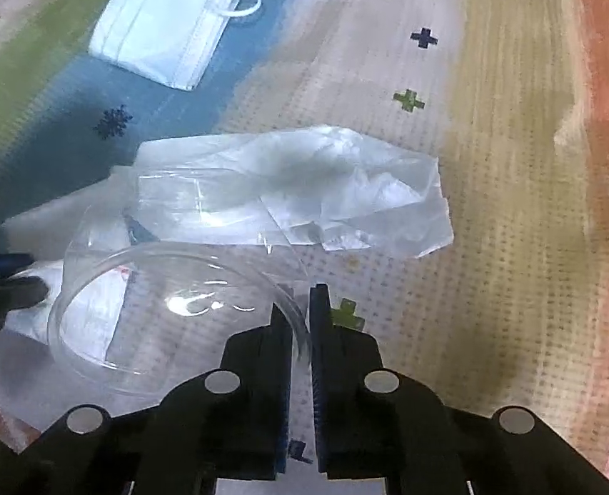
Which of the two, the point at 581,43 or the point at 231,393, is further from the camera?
the point at 581,43

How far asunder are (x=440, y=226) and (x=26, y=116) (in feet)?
0.767

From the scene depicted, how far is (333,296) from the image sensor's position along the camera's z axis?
171mm

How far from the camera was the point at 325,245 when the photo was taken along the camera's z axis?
0.174 metres

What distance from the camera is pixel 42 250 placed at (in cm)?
16.6

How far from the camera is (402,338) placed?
16.4cm

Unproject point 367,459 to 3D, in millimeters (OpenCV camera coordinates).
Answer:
(11, 38, 72)

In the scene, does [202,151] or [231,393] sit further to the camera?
[202,151]

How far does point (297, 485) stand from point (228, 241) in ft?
0.327

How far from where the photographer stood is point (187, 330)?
167 mm

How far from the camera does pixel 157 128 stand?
0.208 m

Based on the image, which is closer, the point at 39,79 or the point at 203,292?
the point at 203,292

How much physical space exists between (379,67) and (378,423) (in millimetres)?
196

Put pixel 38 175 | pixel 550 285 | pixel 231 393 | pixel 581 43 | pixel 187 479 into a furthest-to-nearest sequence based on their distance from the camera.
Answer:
pixel 581 43, pixel 38 175, pixel 550 285, pixel 231 393, pixel 187 479

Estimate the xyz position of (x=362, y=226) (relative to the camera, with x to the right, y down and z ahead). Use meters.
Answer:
(0.022, -0.008, 0.169)

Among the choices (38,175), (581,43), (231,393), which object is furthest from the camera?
(581,43)

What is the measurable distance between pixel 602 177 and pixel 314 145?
15.3cm

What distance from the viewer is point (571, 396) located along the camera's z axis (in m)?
0.148

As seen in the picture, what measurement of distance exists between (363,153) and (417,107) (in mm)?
53

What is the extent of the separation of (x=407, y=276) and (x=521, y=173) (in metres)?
0.082

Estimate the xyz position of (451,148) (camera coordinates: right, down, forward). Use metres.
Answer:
(0.071, -0.047, 0.200)

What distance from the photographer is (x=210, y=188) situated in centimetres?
17.6

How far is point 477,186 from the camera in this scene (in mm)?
191
